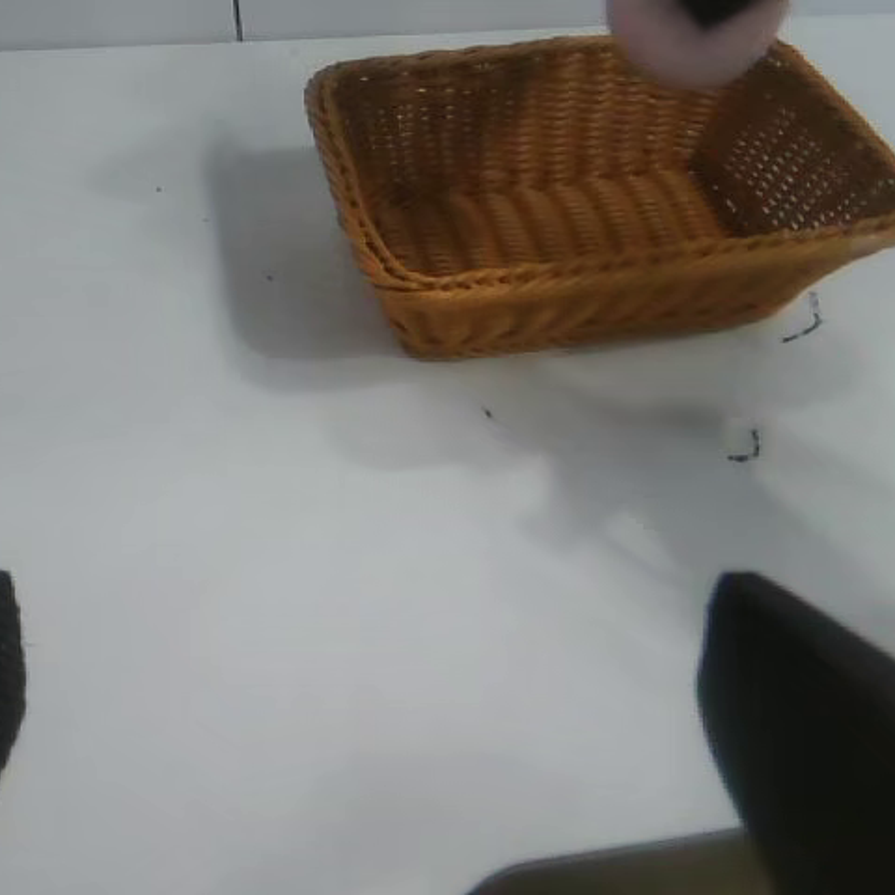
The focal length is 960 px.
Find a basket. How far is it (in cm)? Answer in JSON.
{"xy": [584, 306], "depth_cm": 42.1}
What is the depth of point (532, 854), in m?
0.326
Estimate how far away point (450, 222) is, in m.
0.513
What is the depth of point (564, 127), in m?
0.519
